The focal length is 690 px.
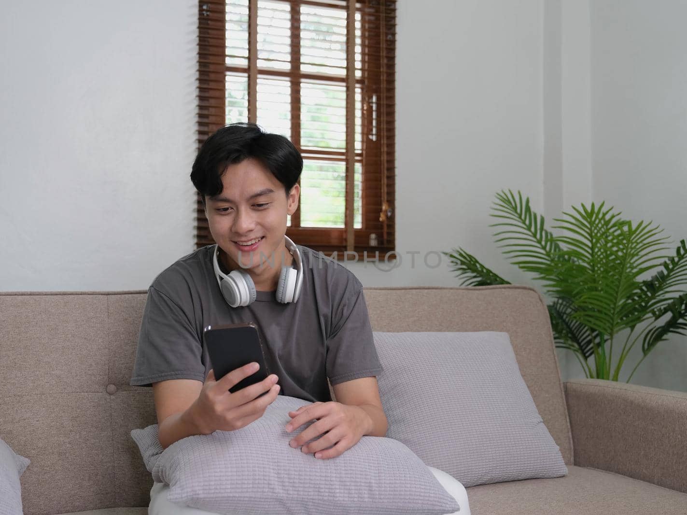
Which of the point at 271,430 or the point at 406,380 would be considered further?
the point at 406,380

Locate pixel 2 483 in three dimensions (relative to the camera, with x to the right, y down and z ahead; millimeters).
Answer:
(-585, 387, 1189)

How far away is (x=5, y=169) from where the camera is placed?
2.58 meters

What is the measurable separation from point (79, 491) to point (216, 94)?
182 cm

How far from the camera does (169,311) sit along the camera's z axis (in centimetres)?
140

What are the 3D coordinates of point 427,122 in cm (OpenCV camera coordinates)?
(39, -62, 317)

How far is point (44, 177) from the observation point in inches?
103

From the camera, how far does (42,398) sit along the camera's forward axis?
152 cm

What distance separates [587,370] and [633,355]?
1.08 feet

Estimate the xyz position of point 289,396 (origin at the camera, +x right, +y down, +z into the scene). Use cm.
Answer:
(-11, 29, 143)

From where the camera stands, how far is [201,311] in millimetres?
1431

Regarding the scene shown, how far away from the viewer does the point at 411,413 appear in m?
1.63

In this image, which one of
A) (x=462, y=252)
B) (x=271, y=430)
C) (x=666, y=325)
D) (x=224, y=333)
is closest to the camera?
(x=224, y=333)

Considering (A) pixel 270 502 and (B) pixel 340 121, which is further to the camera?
(B) pixel 340 121

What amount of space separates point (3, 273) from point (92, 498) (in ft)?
4.49

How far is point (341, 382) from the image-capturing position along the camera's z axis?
1.46 metres

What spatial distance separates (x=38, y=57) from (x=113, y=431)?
5.55 feet

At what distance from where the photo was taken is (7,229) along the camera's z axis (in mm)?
2586

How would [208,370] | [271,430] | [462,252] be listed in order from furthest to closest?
[462,252]
[208,370]
[271,430]

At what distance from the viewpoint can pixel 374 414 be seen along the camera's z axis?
54.7 inches

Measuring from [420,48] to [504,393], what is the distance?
195 cm

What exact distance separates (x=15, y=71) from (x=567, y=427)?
2290mm

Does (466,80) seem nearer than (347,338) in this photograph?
No
